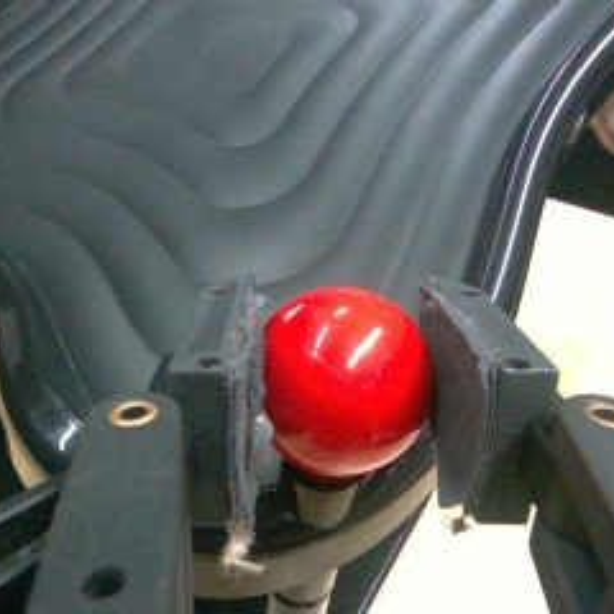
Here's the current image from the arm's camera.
<question>Jaw opening for the red knob seen at (346, 377) (inches)?</question>
<answer>1 inch</answer>
<question>How far back from the lens is the red knob seen at (346, 377) (inches)?</question>
<answer>4 inches</answer>
